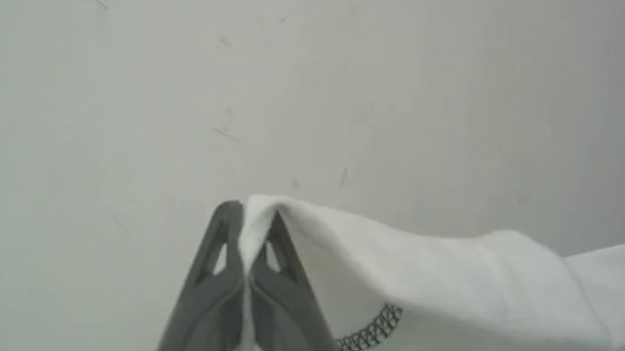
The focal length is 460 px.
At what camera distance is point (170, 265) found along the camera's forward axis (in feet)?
1.599

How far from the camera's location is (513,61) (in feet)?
1.979

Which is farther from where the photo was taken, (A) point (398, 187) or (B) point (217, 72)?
(A) point (398, 187)

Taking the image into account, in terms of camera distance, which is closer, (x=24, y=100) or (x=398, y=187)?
(x=24, y=100)

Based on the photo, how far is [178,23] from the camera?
0.437 metres

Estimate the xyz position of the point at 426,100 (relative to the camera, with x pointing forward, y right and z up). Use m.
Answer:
(0.564, 0.135, 0.091)

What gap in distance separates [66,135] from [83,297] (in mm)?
173

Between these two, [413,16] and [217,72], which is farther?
[413,16]

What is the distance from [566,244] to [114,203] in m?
0.630

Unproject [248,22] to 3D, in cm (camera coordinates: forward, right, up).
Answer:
(46.3, -6.7, 15.9)

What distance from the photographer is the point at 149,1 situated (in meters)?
0.423

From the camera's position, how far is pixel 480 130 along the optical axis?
1.982 feet

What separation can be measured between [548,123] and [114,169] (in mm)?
558

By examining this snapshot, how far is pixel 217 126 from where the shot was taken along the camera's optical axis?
47.2 cm

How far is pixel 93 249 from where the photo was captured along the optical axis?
453mm

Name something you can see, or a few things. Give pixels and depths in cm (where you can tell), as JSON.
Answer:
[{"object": "pale wall", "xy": [43, 12], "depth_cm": 38.8}, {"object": "garment", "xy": [505, 327]}]

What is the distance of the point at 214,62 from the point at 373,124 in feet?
0.649

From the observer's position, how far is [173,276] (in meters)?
0.492
